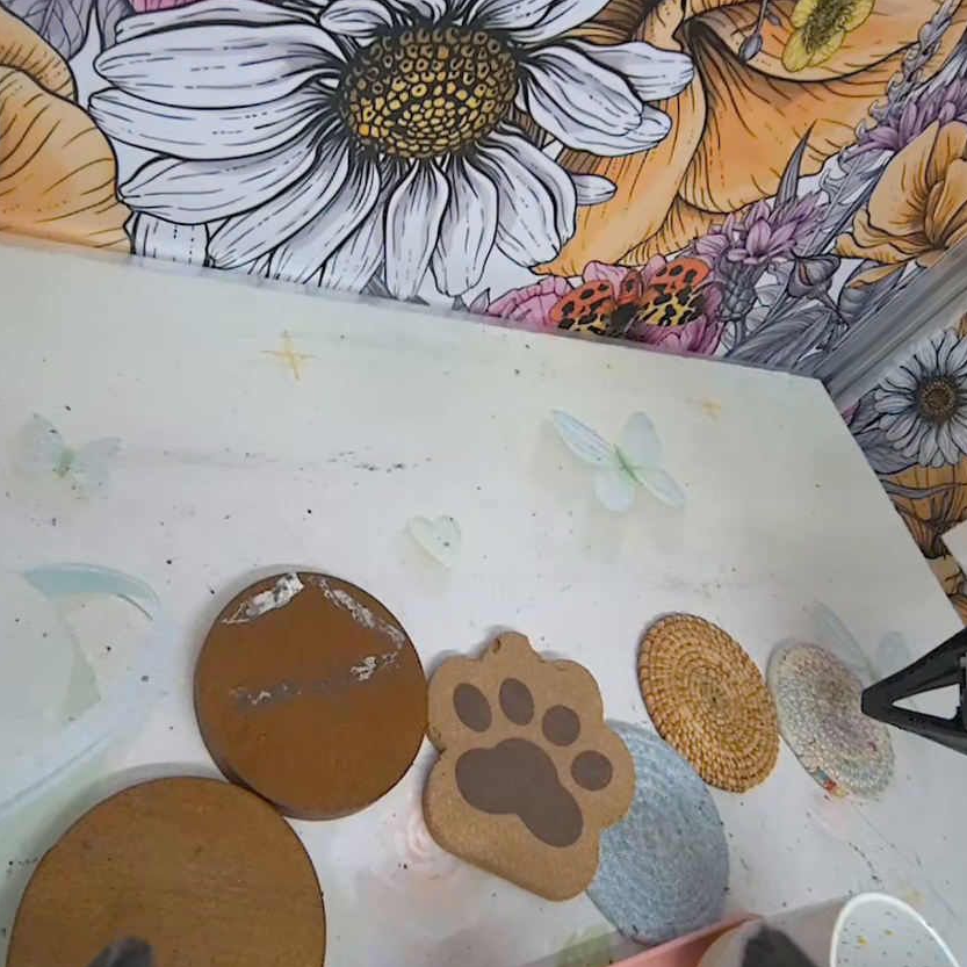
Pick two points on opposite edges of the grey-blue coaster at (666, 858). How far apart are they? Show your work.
True size: about 9.9 cm
Edges: (650, 945), (676, 752)
Apparent size = sqrt((676 - 650)^2 + (945 - 752)^2) = 195 px
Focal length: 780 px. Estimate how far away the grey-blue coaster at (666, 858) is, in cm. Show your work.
Distance from the camera = focal length * true size / apparent size = 780 * 9.9 / 195 = 39.6 cm
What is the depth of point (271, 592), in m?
0.375
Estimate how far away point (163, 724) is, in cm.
33.1
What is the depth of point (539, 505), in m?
0.511
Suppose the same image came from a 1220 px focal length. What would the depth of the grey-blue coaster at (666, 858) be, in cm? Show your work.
Distance from the camera = focal length * true size / apparent size = 1220 * 9.9 / 195 = 61.9 cm
